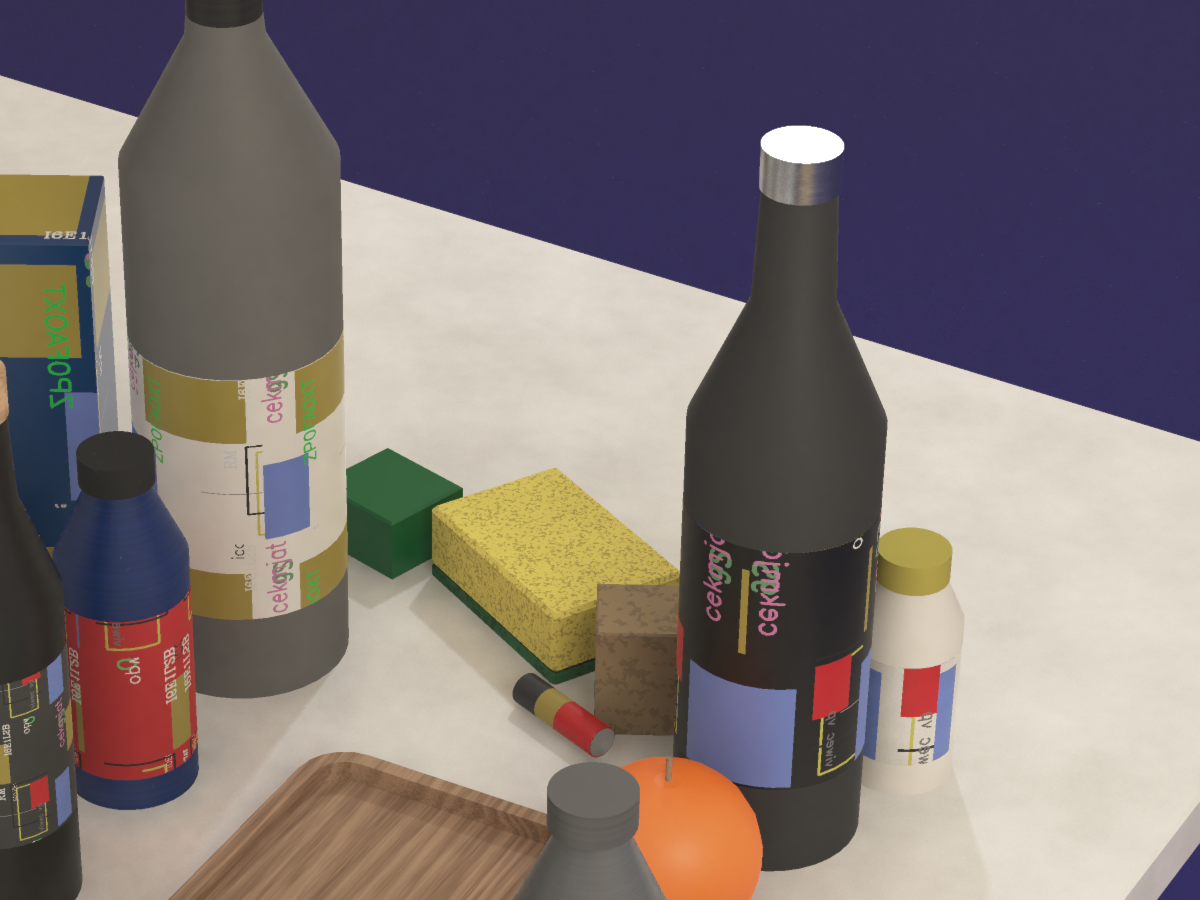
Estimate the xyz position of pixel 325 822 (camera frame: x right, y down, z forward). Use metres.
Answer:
(-0.110, 0.149, 1.441)

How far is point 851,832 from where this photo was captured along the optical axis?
144.2cm

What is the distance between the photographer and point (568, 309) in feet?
5.936

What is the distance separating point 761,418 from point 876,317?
1.830m

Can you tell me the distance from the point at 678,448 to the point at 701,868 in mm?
386

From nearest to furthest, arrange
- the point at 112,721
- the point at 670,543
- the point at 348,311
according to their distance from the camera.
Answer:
the point at 112,721 < the point at 670,543 < the point at 348,311

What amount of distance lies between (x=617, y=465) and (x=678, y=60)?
1940 mm

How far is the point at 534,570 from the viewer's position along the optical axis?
1541mm

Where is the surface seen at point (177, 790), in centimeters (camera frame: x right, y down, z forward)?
(-17.0, 13.7, 145.7)

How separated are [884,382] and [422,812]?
0.411 meters

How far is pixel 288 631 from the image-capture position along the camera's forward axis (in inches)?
59.32

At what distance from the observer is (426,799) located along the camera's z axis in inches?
57.13

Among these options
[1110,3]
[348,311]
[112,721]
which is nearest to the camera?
[112,721]

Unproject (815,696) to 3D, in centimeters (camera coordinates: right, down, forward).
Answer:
(8.3, 9.5, 138.5)

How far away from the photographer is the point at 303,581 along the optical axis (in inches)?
59.01

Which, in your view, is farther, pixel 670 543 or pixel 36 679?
pixel 670 543

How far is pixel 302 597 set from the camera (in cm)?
150.2

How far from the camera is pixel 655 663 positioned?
1.482 metres

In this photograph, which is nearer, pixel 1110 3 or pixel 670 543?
pixel 670 543

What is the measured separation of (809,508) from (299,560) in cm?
25.5

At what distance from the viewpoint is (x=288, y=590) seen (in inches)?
58.91

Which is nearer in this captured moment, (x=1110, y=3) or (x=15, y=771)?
(x=15, y=771)

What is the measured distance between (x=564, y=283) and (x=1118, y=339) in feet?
4.500
